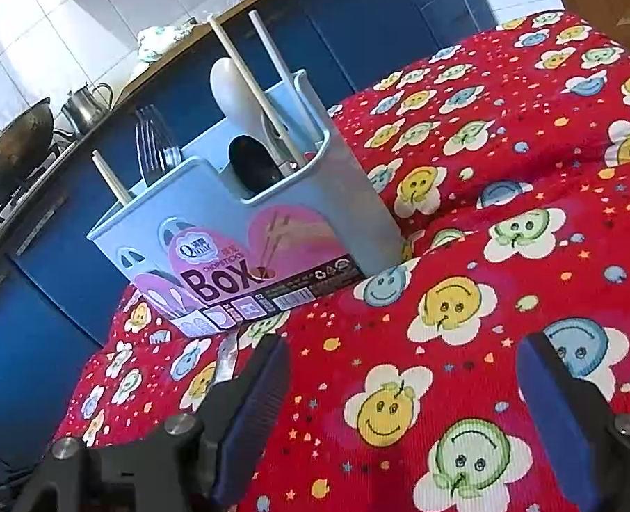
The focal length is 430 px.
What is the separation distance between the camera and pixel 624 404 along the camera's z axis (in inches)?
3.91

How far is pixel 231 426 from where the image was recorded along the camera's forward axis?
8.5 cm

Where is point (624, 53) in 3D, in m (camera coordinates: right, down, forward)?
(0.221, -0.150, 0.226)

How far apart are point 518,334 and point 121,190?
30.4 cm

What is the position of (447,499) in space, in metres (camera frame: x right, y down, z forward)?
(0.039, 0.080, 0.117)

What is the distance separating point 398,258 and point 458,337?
0.319 ft

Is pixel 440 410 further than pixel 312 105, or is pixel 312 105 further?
pixel 312 105

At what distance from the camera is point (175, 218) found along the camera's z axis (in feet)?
0.780

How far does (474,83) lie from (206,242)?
258 mm

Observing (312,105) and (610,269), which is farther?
(312,105)

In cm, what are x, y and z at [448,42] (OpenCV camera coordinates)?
(40.5, -68.8, 120.0)

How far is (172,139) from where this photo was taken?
0.920 ft

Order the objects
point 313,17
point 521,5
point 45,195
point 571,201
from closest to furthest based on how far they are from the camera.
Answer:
point 571,201 < point 45,195 < point 313,17 < point 521,5

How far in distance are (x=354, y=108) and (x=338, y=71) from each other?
61.9cm

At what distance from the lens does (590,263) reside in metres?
0.143

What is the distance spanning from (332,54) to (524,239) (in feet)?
3.140

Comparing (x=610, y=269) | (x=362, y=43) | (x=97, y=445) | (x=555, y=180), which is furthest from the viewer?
(x=362, y=43)

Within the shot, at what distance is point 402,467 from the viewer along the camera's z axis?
0.451 feet

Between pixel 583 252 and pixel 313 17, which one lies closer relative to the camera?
pixel 583 252

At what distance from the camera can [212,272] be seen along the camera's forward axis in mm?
258

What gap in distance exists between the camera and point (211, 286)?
26.7 centimetres

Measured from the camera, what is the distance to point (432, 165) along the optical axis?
0.884 feet

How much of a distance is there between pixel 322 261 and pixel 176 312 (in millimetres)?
130
